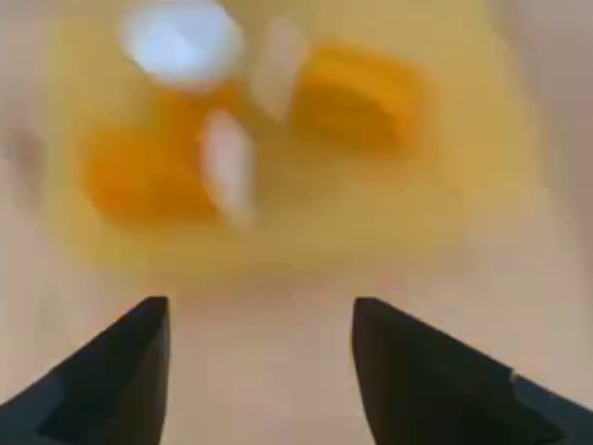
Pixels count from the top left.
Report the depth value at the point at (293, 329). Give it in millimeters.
Depth: 257 millimeters.

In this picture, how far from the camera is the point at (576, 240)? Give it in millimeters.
I'd estimate 280 millimeters.

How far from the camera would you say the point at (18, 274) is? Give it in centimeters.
That's 25.9 centimeters.

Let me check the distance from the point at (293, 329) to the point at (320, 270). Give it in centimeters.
That's roughly 3.0 centimeters.

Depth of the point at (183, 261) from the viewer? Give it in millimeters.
Somewhere near 266 millimeters.

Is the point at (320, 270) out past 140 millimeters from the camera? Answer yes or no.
Yes

